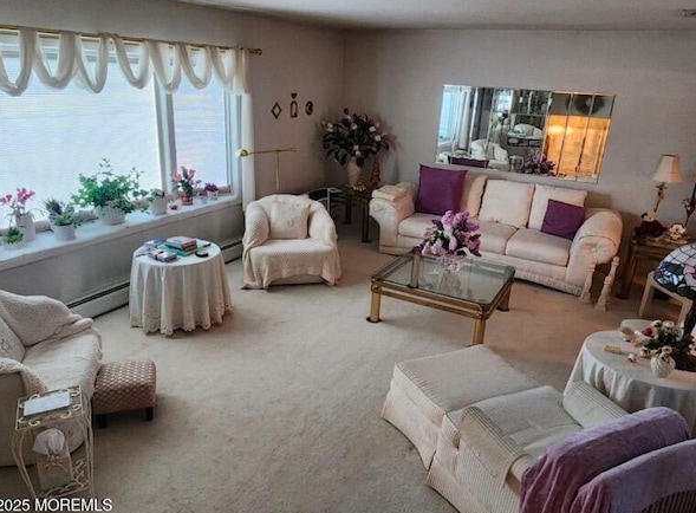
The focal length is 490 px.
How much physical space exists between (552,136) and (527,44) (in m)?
1.00

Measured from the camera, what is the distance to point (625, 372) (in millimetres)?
2422

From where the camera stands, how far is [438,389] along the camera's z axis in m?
2.43

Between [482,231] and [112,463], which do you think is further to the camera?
[482,231]

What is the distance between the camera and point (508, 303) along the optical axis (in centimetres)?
434

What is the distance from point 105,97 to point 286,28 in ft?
7.35

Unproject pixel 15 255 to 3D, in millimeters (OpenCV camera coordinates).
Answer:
(-2198, -4, 3266)

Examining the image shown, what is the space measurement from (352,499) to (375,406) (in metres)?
0.71

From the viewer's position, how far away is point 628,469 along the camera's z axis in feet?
4.90

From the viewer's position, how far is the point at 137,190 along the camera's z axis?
4.17 m

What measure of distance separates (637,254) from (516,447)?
10.9 feet

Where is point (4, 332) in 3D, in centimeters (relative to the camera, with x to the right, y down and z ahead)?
(-179, 40, 257)

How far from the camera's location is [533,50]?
16.6ft

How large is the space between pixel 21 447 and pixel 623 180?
17.5ft

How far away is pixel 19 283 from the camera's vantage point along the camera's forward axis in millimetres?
3331

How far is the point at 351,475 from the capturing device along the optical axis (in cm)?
241

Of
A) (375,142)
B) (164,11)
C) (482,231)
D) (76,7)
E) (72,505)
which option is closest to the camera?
(72,505)

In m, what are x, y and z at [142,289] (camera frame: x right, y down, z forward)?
(-1.50, 0.24, 3.59)

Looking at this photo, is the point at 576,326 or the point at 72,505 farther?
the point at 576,326

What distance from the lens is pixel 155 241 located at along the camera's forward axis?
3.92m

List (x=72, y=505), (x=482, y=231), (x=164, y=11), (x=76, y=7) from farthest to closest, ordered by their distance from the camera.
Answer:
(x=482, y=231) > (x=164, y=11) > (x=76, y=7) > (x=72, y=505)

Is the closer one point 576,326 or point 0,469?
point 0,469

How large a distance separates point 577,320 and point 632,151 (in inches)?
77.5
